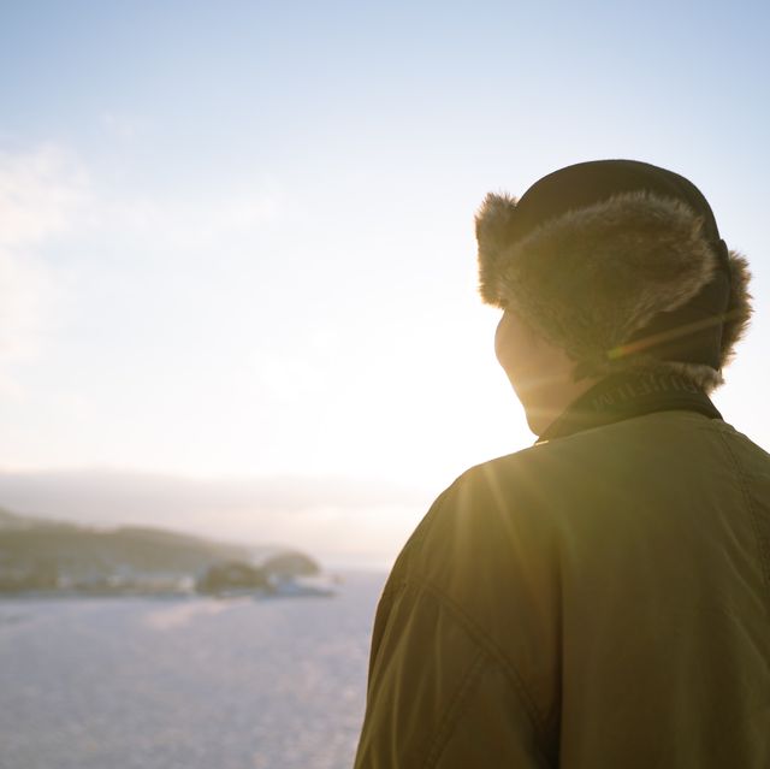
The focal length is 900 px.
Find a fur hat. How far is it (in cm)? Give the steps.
Pixel: (616, 268)
Edges: (479, 213), (746, 324)
Size in pixels = sqrt((746 - 479)**2 + (324 - 213)**2) = 289 px
True size ~ 29.5 cm
Distance from the camera = focal length * true size / size in pixels = 900 * 29.5 / 289 = 91.9 cm
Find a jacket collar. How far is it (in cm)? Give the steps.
Pixel: (631, 401)
Edges: (539, 437), (700, 389)
Size in pixels = sqrt((700 - 539)**2 + (437 - 389)**2) = 168 px
True size ~ 16.3 cm
Distance from the camera = focal length * true size / size in pixels = 900 * 16.3 / 168 = 87.3 cm
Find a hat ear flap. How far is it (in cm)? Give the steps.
Pixel: (736, 306)
Edges: (723, 367), (741, 254)
Size in pixels = sqrt((741 - 723)**2 + (367 - 254)**2) = 114 px
True size ~ 13.1 cm
Distance from the camera = focal length * true size / size in pixels = 900 * 13.1 / 114 = 103.4 cm
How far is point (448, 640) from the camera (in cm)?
74.6
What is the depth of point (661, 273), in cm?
90.1
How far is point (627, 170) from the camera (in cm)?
95.7
